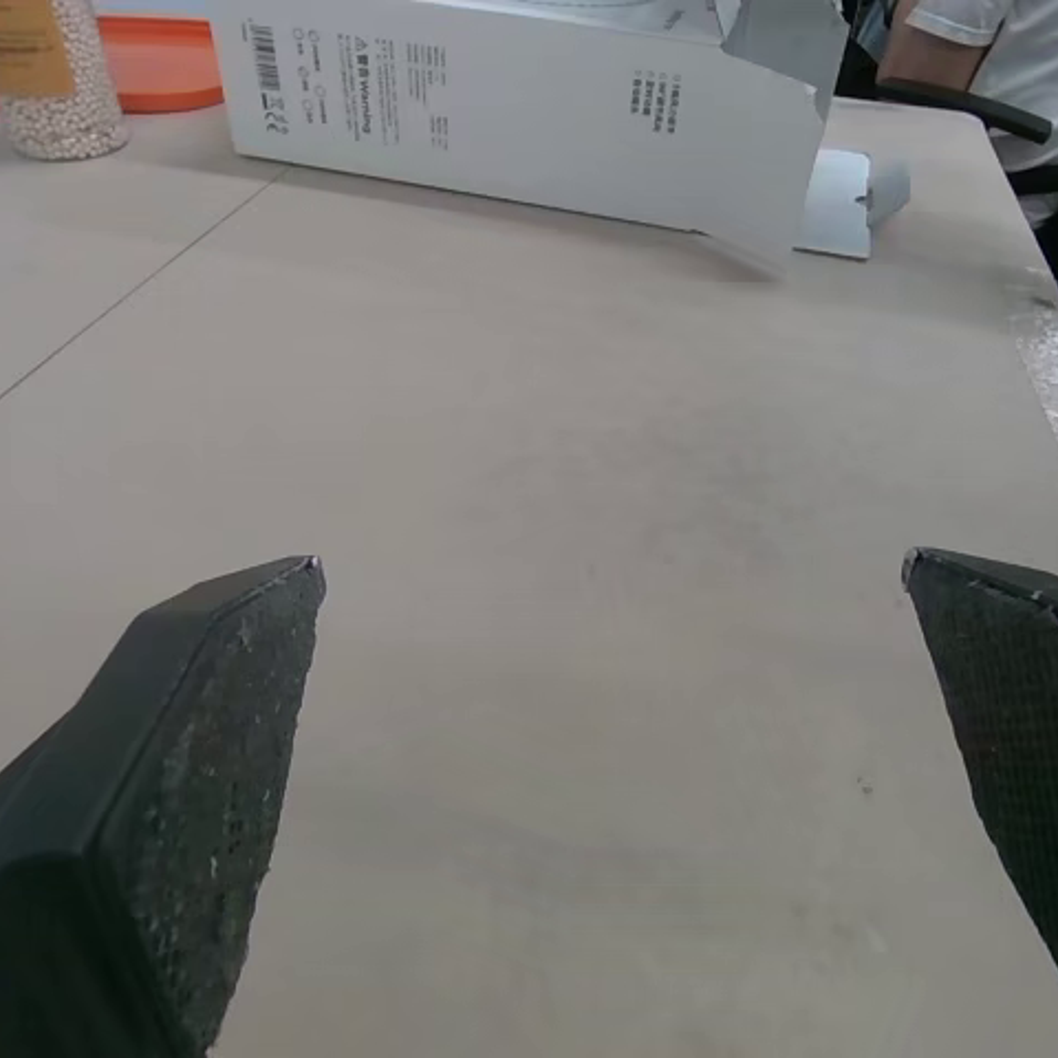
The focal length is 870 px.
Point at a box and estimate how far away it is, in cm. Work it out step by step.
Pixel: (660, 111)
Edge pixels: (232, 131), (821, 131)
Span in pixels = 821 - 232 = 589 px
Physical span: about 31.4 cm
Distance = focal length * physical span / span in pixels = 870 * 31.4 / 589 = 46.4 cm
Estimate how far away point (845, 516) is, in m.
0.289
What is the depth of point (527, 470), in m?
0.301
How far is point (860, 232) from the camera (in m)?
0.453
